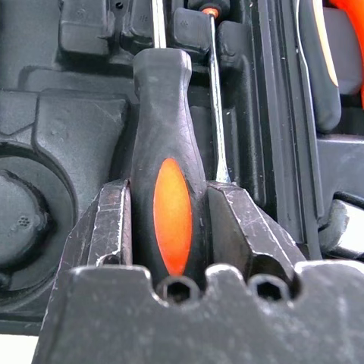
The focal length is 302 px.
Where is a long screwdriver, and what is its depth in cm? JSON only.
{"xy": [164, 151], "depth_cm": 8.6}
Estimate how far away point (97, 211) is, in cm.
7.3
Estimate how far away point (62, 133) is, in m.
0.11
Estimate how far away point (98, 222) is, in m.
0.07
